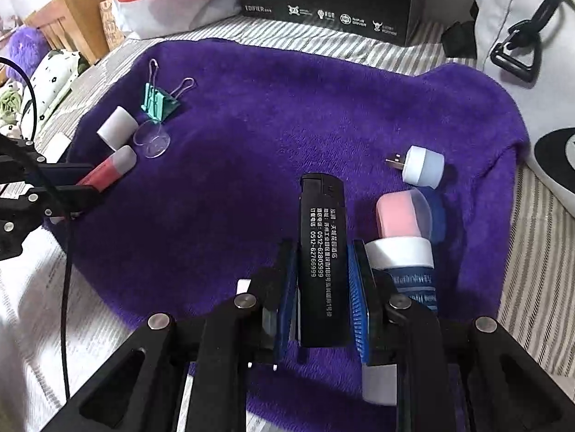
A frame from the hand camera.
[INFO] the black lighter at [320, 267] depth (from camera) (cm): 11.4
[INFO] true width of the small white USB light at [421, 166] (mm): 23
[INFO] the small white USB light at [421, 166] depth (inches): 6.2
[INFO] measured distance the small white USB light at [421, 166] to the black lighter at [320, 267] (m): 0.084
